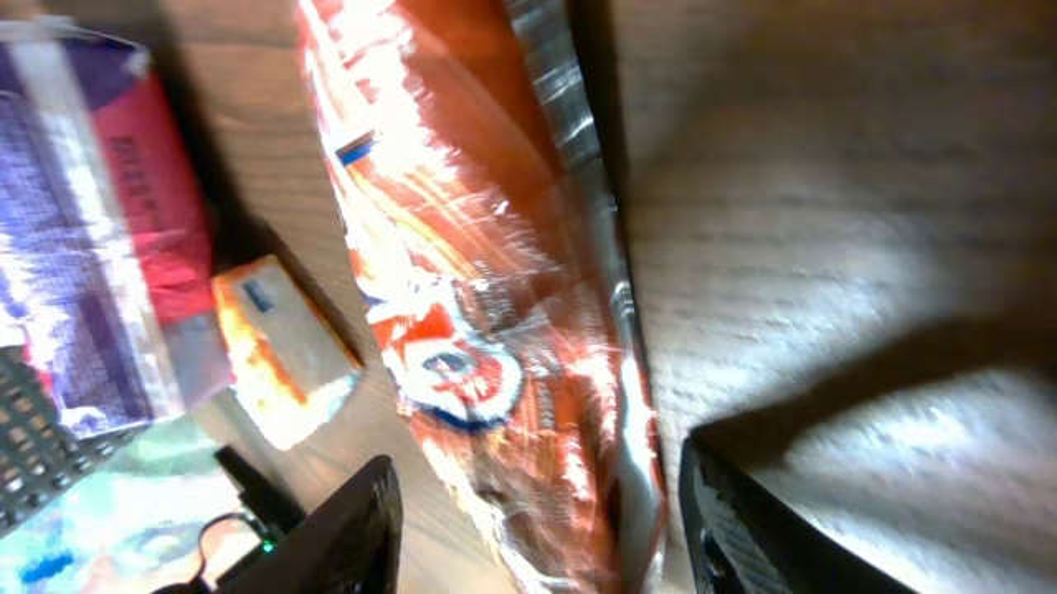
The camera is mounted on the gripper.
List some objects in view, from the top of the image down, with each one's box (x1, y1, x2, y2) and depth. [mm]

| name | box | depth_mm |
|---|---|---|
| clear plastic bag | [297, 0, 666, 592] | 77 |
| purple and pink package | [0, 20, 230, 437] | 149 |

